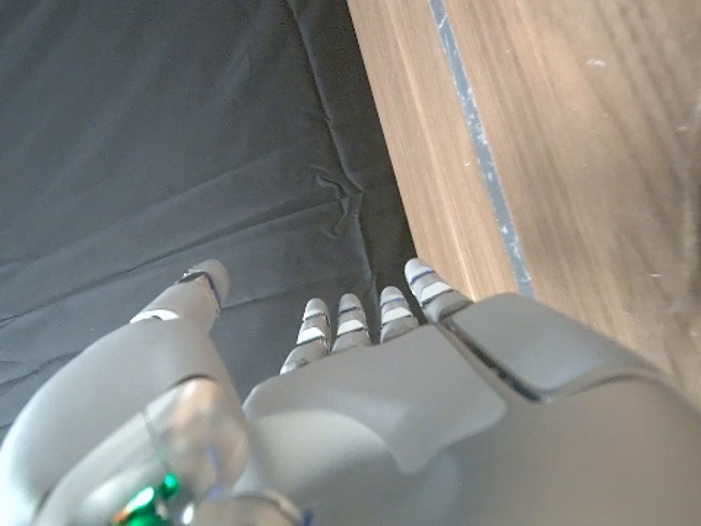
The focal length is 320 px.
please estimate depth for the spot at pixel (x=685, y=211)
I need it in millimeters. 138 millimeters.
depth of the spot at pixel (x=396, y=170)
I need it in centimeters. 51.0 centimeters.
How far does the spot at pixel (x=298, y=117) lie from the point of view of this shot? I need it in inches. 20.8 inches.
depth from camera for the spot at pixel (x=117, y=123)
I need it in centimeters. 53.6 centimeters.
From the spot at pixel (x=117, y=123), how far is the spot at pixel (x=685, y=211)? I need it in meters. 0.706 meters.
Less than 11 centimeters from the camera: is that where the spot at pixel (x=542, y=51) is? No.
